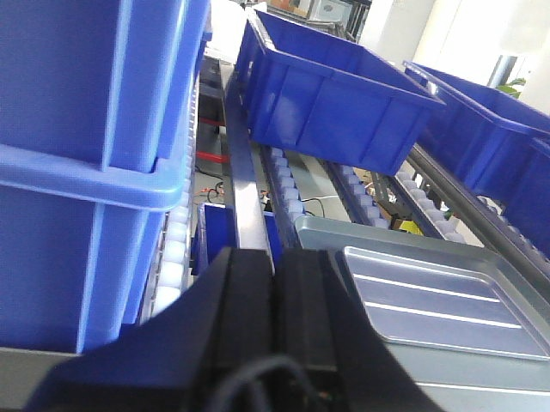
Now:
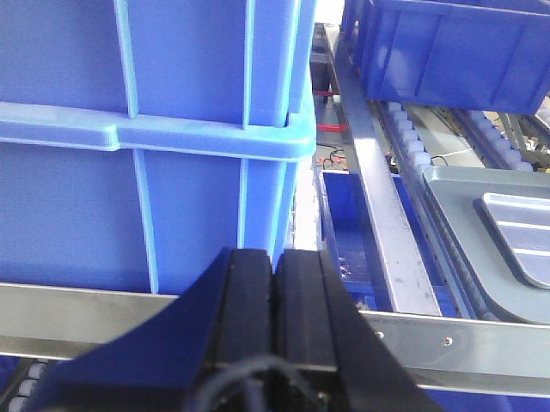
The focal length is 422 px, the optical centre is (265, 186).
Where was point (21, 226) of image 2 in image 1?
out of view
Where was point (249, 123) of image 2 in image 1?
[110, 164]
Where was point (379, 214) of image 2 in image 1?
hidden
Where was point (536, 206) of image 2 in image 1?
[388, 262]
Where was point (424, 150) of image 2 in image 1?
[299, 198]
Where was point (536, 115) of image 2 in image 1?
[395, 176]
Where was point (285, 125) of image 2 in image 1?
[152, 171]
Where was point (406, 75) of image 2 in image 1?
[289, 125]
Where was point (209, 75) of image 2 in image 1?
[66, 108]
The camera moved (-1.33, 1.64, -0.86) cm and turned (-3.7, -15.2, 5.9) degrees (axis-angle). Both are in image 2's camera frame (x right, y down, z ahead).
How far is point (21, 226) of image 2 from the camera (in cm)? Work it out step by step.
Match in image 1: out of view, so can't triangulate
Depth by eye ≈ 30.5 cm
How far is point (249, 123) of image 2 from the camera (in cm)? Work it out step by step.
Match in image 1: (110, 164)
Lens distortion: small
Without the rotation = (110, 164) rotated by (3.7, 15.2, -5.9) degrees = (225, 148)
Disparity in y = 148 − 123 = 25 px
Pixels from centre = 148 − 186 = -38 px
Depth = (focal length × move down − pixels from centre × move ahead) / disparity = (422 × 1.64 − (-38) × (-0.86)) / 25 = (692.08 − 32.68) / 25 = 659.4 / 25 = 26.4 cm
